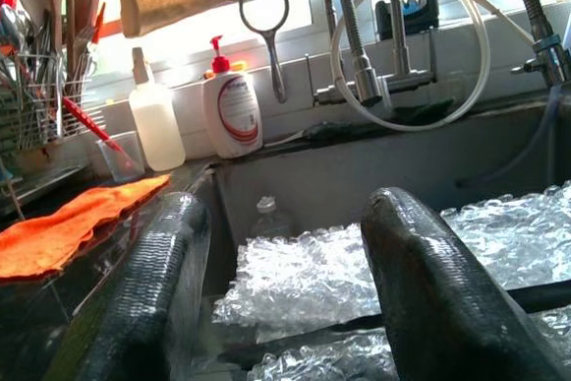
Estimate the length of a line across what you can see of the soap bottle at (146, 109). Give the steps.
True span ≈ 6.7 cm
Opposite edges: (132, 113), (171, 104)
Apparent span = √((171 - 132)² + (113 - 104)²) = 40 px
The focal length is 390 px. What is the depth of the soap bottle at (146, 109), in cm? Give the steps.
Depth = focal length · true span / apparent span = 390 · 6.7 / 40 = 65.3 cm
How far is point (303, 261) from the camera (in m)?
0.203
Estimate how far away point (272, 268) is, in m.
0.204
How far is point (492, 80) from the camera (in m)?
0.616
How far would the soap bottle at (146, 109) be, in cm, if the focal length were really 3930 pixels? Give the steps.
Depth = focal length · true span / apparent span = 3930 · 6.7 / 40 = 658.3 cm
